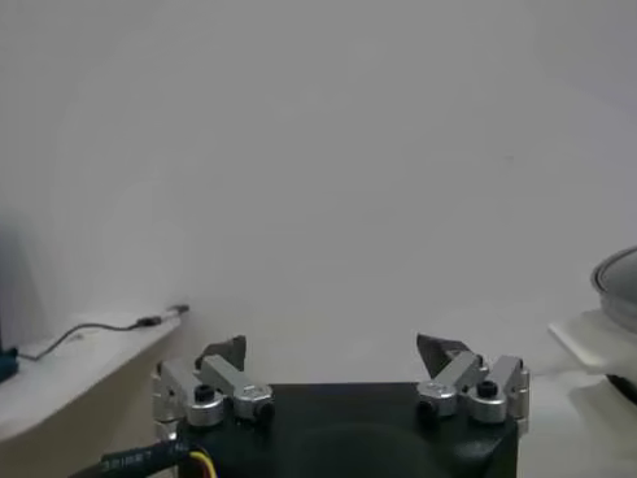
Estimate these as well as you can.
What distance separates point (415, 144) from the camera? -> about 635 millimetres
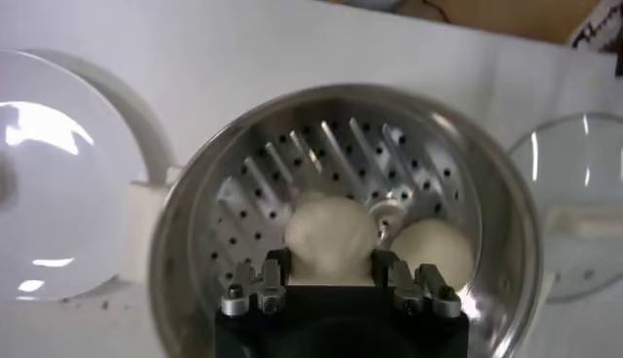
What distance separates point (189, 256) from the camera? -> about 283 millimetres
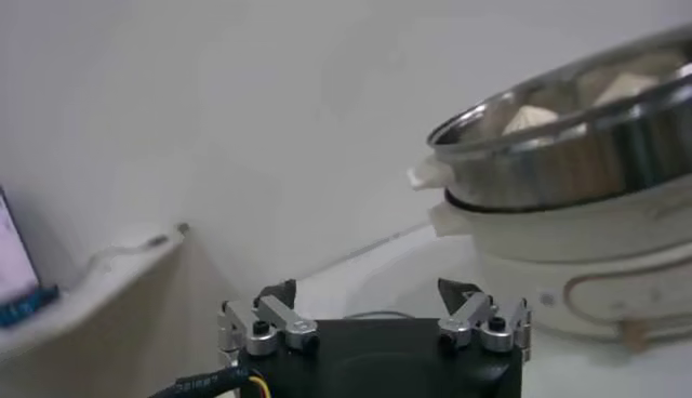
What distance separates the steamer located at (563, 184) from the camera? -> about 282 millimetres
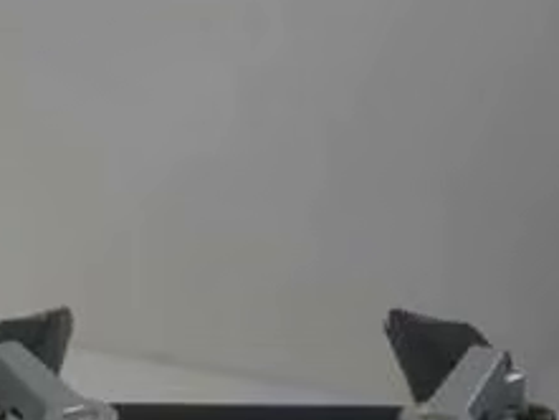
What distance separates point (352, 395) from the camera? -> about 647 millimetres
